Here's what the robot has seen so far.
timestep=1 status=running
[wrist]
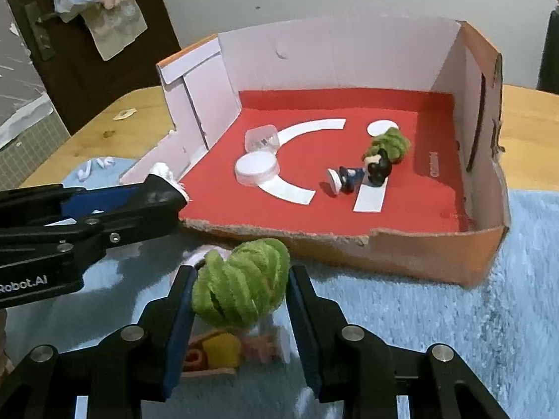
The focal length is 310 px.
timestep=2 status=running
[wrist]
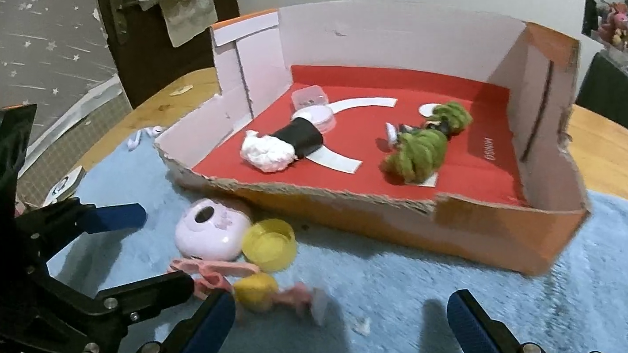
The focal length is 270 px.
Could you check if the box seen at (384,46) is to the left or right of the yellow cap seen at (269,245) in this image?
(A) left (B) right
(B)
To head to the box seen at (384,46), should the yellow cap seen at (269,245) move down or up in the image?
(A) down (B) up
(B)
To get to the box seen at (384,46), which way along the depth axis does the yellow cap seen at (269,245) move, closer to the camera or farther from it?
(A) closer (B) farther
(B)
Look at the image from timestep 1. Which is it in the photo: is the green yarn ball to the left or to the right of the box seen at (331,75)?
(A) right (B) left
(B)
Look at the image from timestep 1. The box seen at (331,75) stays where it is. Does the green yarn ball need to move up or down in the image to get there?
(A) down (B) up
(B)
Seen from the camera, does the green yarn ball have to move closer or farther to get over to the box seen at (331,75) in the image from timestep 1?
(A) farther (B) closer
(A)
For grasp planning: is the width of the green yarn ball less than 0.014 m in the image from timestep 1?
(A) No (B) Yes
(A)
